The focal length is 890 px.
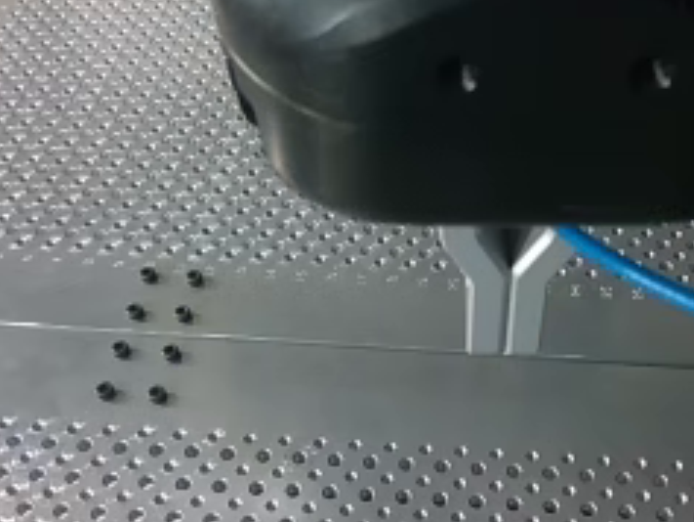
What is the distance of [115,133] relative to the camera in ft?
2.272

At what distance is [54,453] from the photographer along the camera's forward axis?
50.8 centimetres

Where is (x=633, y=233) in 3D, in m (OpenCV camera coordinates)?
(0.195, -0.019, 0.593)

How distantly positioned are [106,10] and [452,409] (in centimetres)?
49.7

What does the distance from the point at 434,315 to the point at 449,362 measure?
0.037 metres

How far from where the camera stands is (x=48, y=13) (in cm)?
80.4

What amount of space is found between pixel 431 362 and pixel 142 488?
0.178 metres

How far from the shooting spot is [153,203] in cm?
64.0

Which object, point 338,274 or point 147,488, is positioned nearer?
point 147,488

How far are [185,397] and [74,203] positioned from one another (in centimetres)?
19.1

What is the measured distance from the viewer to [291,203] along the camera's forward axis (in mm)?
634

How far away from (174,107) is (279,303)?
0.221 meters

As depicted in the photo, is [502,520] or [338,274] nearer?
[502,520]

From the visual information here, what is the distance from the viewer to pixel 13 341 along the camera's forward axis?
0.563m

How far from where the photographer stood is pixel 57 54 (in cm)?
76.4

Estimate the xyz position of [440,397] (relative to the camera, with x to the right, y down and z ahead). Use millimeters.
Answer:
(55, 80, 515)

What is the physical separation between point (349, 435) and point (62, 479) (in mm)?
156

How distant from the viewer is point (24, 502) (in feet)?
1.605

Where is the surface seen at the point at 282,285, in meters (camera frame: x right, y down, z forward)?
(-0.041, 0.016, 0.580)

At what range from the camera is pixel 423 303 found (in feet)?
1.848

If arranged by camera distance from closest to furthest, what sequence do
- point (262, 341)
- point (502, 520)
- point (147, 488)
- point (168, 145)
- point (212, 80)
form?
point (502, 520)
point (147, 488)
point (262, 341)
point (168, 145)
point (212, 80)

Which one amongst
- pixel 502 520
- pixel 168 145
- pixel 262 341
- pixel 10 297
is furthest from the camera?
pixel 168 145

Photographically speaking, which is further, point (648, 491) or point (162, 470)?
point (162, 470)
